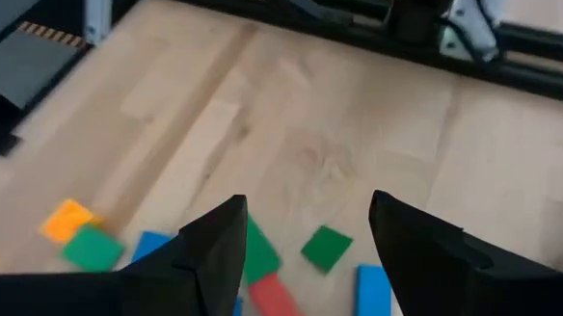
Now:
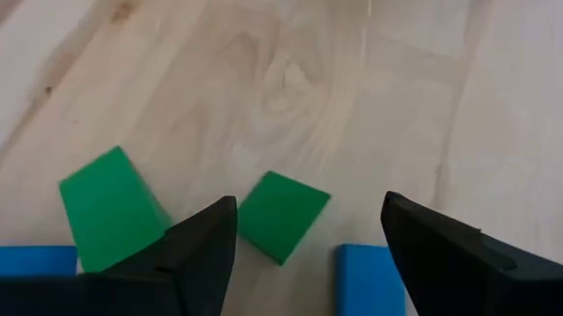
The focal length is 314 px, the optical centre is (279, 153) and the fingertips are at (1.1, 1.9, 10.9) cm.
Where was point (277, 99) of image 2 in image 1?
[326, 185]
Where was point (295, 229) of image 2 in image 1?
[334, 256]
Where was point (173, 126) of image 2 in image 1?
[272, 199]
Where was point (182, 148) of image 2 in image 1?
[277, 211]
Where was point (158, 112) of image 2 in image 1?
[264, 191]
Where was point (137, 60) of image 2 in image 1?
[252, 162]
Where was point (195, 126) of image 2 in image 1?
[283, 199]
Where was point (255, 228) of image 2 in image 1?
[314, 256]
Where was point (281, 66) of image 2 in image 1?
[328, 167]
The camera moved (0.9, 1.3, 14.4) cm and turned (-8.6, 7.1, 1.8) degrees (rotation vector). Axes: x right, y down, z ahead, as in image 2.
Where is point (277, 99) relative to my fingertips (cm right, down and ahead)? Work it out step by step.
Match in image 1: (326, 185)
Lens distortion: small
With the camera's turn undone = (326, 185) rotated by (8.6, -7.1, -1.8) degrees = (287, 137)
Shift in y = 137 - 99 = 38 px
Pixels from centre = 137 - 153 = -16 px
Depth = (focal length * move down - pixels from centre * move ahead) / shift = (314 * 1.3 - (-16) * 14.4) / 38 = (408.2 - (-230.4)) / 38 = 638.6 / 38 = 16.8 cm
Right of the camera = (x - centre x) * depth / focal length = (277 - 279) * 16.8 / 314 = -0.1 cm
Down from the camera = (y - centre y) * depth / focal length = (99 - 153) * 16.8 / 314 = -2.9 cm
Offset = (right, down, depth) - fingertips = (-0.1, -2.9, 16.8) - (1.1, 1.9, 10.9) = (-1.2, -4.8, 5.9) cm
Between the fingers? no
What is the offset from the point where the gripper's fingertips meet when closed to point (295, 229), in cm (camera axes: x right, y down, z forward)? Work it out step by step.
Match in image 1: (334, 256)
Lens distortion: small
With the camera's turn undone = (334, 256) rotated by (8.6, -7.1, -1.8) degrees = (296, 204)
Shift in y = 204 - 229 = -25 px
Pixels from centre = 204 - 153 = 51 px
Depth = (focal length * move down - pixels from centre * move ahead) / shift = (314 * 1.3 - 51 * 14.4) / (-25) = (408.2 - 734.4) / (-25) = -326.2 / (-25) = 13.0 cm
Right of the camera = (x - centre x) * depth / focal length = (295 - 279) * 13.0 / 314 = 0.7 cm
Down from the camera = (y - centre y) * depth / focal length = (229 - 153) * 13.0 / 314 = 3.1 cm
Offset = (right, down, depth) - fingertips = (0.7, 3.1, 13.0) - (1.1, 1.9, 10.9) = (-0.4, 1.2, 2.1) cm
Between the fingers? no
